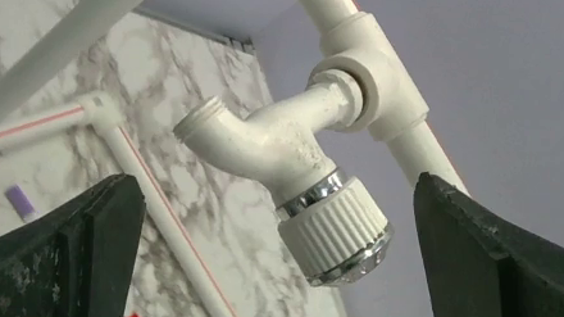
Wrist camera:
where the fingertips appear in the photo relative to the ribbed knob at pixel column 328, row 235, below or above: above
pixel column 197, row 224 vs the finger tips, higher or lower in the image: lower
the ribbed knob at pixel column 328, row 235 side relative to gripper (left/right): right
